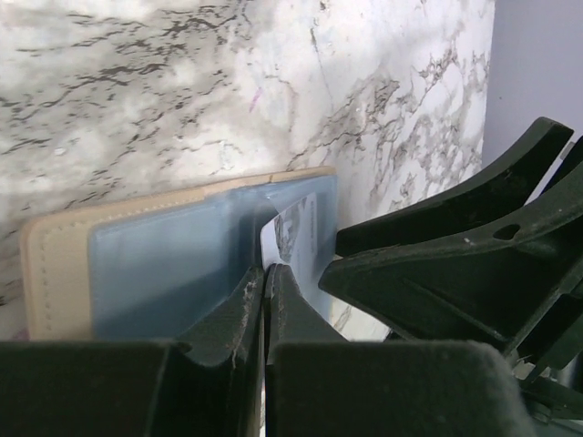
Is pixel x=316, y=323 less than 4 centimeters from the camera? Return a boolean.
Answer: False
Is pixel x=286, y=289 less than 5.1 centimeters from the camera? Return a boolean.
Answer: False
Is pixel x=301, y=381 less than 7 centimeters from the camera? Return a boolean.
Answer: True
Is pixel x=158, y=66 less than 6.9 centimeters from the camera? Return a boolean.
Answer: False
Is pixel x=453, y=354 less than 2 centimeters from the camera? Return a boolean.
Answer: False
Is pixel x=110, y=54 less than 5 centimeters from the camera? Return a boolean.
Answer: False
